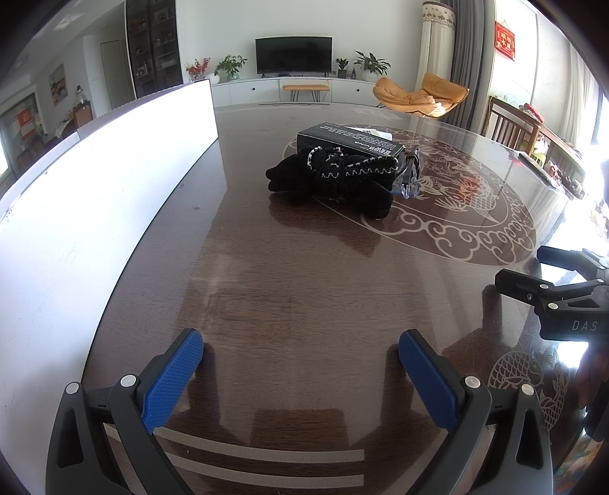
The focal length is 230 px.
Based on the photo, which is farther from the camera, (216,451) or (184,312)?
(184,312)

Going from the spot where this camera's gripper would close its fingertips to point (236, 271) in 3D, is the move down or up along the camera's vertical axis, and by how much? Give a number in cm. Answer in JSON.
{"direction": "up", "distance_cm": 3.0}

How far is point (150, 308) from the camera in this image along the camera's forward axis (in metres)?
0.125

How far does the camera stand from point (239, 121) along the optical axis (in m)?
0.373

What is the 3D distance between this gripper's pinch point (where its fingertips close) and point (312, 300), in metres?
0.017

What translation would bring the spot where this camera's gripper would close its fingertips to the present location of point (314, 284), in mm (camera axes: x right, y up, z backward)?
(10, 23, -5)

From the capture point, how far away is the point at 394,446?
2.99 inches

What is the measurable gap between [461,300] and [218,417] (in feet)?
0.507

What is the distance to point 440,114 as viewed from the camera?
140.3cm

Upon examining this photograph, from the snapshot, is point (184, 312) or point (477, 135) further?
point (477, 135)

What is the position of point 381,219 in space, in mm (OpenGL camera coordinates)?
(65, 35, -175)

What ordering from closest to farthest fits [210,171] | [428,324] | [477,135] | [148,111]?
[428,324], [148,111], [210,171], [477,135]

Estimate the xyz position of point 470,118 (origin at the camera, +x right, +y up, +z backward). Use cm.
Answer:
(180.7, 152.8, -160.3)

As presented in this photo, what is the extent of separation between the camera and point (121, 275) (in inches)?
5.56

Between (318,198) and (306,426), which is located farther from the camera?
(318,198)

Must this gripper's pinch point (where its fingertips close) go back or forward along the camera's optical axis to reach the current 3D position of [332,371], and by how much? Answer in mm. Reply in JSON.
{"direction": "back", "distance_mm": 27}

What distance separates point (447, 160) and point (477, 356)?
0.294m

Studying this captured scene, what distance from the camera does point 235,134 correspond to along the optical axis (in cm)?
31.6

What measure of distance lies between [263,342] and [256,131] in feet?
1.052

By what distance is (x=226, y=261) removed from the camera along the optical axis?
14.8 cm

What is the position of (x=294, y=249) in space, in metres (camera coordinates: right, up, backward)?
(-0.002, 0.010, -0.154)

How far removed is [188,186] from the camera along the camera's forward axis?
0.215 metres

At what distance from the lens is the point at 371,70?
1880 millimetres

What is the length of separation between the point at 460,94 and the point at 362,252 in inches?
91.38

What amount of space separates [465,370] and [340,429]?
0.247 feet

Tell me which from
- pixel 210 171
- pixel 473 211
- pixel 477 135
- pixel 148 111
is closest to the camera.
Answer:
pixel 148 111

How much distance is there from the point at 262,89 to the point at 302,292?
2836mm
